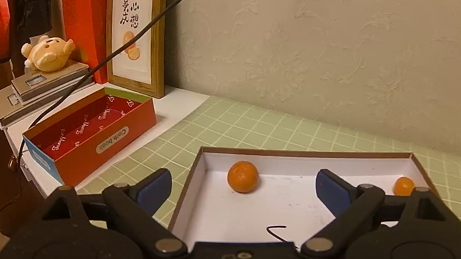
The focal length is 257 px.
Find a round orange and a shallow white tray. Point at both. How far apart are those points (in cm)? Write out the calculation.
Round orange: at (243, 176), depth ≈ 32.9 cm
Shallow white tray: at (217, 216), depth ≈ 30.6 cm
Difference across the image ≈ 5.9 cm
Depth difference = 32.9 − 30.6 = 2.3 cm
Straight-line distance = √(difference across the image² + depth difference²) = √(5.9² + 2.3²) = 6.3 cm
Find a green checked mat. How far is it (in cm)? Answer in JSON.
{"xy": [258, 126], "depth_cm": 49.1}
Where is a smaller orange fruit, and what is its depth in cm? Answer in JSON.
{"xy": [404, 184], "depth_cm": 30.3}
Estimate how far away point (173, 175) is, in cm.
37.2
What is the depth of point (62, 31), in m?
0.90
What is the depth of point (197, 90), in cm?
66.9
